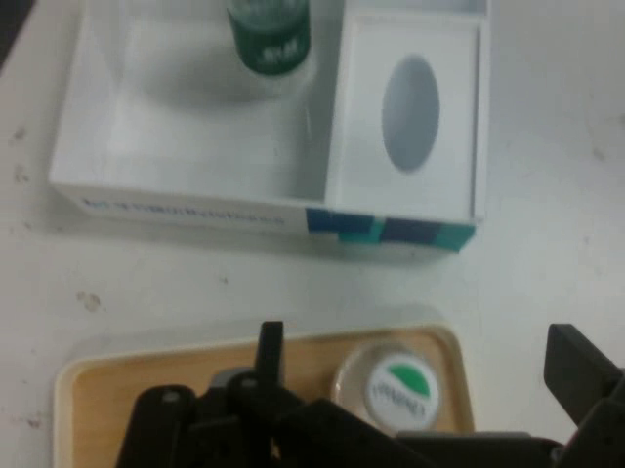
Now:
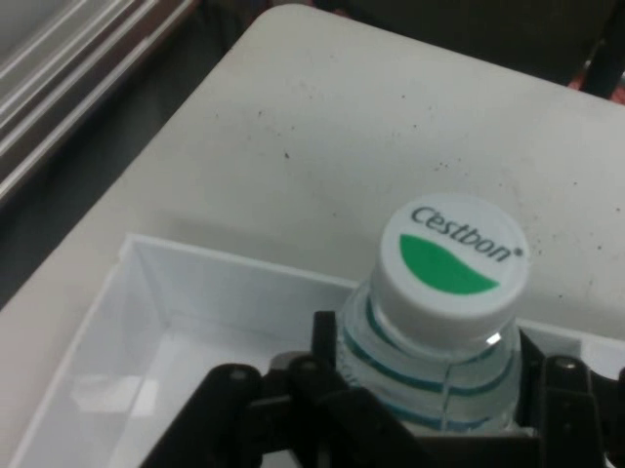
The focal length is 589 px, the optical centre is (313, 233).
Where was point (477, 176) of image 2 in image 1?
out of view
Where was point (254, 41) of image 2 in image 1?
out of view
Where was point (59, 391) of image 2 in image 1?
[86, 27]
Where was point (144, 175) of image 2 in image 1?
out of view
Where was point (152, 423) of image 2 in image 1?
[137, 70]
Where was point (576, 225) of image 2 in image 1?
out of view
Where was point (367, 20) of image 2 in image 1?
out of view
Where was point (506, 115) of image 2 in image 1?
out of view
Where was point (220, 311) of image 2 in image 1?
out of view
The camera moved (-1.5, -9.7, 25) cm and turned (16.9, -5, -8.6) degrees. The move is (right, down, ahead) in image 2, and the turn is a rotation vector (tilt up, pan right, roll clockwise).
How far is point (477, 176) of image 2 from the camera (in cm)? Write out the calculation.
In image 1: out of view, so can't triangulate
Depth by eye ≈ 37.3 cm
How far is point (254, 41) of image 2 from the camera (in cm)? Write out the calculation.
In image 1: out of view, so can't triangulate
Depth by eye ≈ 44.6 cm
